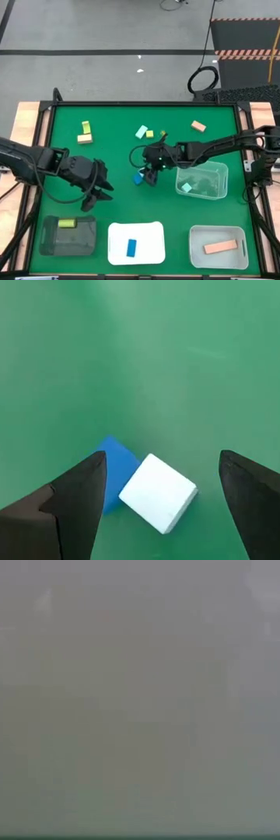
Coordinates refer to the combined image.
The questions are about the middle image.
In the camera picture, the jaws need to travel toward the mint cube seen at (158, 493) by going down.
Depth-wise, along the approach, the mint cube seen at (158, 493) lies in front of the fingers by 16 mm.
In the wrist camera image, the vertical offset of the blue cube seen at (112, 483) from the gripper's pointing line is 34 mm down.
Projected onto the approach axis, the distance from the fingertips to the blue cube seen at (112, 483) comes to 33 mm.
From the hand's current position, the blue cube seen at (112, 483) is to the left.
